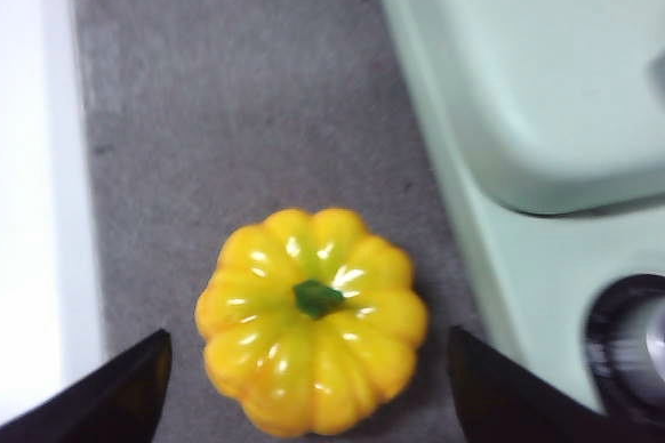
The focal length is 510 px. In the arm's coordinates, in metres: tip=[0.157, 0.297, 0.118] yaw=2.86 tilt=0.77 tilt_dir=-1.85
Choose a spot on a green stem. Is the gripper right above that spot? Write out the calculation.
Green stem: pixel (318, 298)
Where the gripper would land: (310, 362)
Error right in the image ≈ 0.002 m
Error up in the image ≈ 0.019 m
Image right, in the arm's axes = (cos(yaw), sin(yaw)) = (cos(2.86), sin(2.86)) = (-0.961, 0.278)
Image up, in the arm's axes = (-sin(yaw), cos(yaw)) = (-0.278, -0.961)
Move = error right × image right + error up × image up = 0.002 × (-0.961, 0.278) + 0.019 × (-0.278, -0.961) = (-0.007, -0.018) m
Target = tip + move = (0.157, 0.297) + (-0.007, -0.018) = (0.150, 0.279) m
Distance to move = √((-0.007)² + (-0.018)²) = 0.019 m
Lined up (within 0.02 m)? 0.019 < 0.02, so yes
